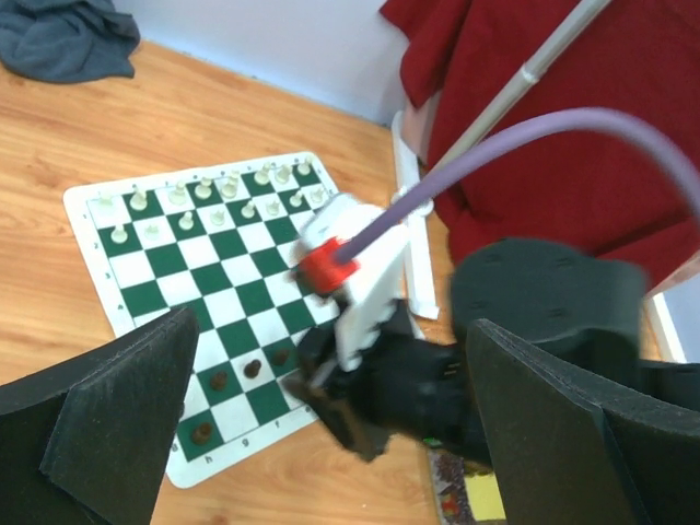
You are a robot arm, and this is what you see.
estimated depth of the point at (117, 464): 9.6 cm
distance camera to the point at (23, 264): 44.0 cm
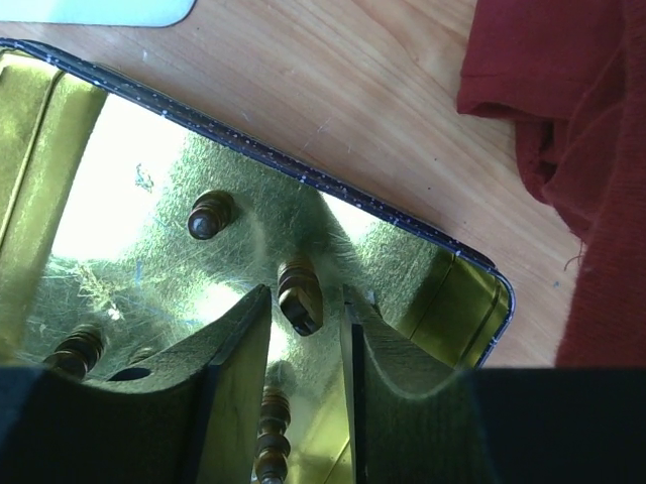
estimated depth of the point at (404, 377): 7.1 cm
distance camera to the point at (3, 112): 12.3 cm
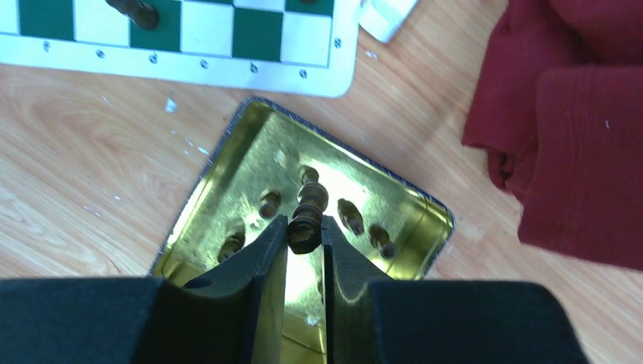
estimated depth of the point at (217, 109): 25.2 cm
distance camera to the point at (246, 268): 8.4 cm
